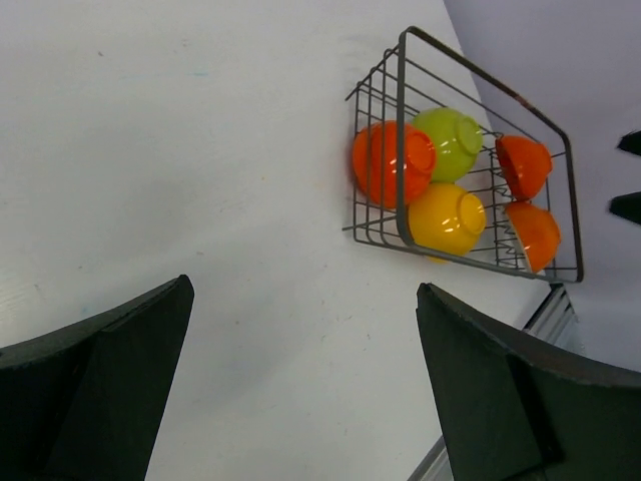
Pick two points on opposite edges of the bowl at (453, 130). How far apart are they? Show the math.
Real size ≈ 9.6 cm
Edge pixels: (439, 109), (463, 176)
Size in the image = sqrt((463 - 439)^2 + (176 - 109)^2) = 71 px
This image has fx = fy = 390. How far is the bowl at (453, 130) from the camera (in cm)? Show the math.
Depth = focal length * real size / size in the image = 390 * 9.6 / 71 = 52.7 cm
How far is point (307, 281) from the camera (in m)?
0.44
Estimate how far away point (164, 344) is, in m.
0.12
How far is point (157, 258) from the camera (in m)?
0.35
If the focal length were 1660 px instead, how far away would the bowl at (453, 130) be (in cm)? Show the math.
Depth = focal length * real size / size in the image = 1660 * 9.6 / 71 = 224.5 cm
